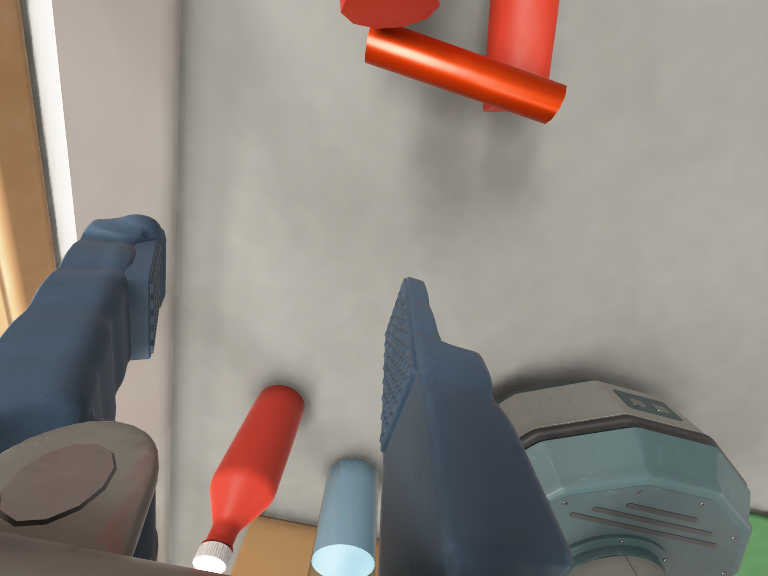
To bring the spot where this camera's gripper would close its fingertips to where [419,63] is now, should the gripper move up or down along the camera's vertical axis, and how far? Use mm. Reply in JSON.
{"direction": "up", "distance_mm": 215}

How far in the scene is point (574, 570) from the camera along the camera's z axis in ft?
1.564

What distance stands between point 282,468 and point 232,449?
0.281 ft

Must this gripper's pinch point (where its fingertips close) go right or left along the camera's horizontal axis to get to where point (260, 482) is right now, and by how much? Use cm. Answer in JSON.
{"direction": "left", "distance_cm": 18.6}

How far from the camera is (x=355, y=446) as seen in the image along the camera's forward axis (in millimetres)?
687

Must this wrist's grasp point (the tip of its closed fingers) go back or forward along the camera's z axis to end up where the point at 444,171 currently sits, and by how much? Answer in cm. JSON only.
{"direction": "forward", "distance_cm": 31.7}

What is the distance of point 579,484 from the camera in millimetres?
437

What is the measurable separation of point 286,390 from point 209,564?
0.268 m

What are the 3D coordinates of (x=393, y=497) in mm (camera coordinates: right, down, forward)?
(2, 47, 68)

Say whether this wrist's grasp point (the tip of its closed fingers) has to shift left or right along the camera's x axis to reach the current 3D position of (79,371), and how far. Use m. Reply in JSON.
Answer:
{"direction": "left", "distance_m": 0.055}

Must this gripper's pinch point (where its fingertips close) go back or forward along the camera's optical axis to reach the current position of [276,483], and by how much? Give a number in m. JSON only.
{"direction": "forward", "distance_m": 0.332}

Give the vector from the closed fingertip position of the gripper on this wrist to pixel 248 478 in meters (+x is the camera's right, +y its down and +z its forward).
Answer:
(-0.201, 0.269, 0.301)

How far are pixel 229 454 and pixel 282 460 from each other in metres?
0.082

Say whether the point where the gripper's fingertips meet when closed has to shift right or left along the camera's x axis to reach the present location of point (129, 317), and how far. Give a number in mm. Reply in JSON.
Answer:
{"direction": "left", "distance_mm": 74}

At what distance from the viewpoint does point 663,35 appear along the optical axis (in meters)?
0.393

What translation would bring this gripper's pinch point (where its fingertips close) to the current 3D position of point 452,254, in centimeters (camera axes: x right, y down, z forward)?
(11.0, -6.4, 36.7)

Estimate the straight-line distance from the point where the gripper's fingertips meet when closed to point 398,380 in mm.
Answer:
60

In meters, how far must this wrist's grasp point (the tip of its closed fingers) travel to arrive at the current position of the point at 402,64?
0.258

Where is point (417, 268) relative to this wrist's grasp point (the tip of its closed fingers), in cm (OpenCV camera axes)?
(5.3, -4.2, 37.7)

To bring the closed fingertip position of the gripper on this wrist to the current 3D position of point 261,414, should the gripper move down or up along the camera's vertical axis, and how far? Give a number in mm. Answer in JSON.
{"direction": "down", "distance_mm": 217}
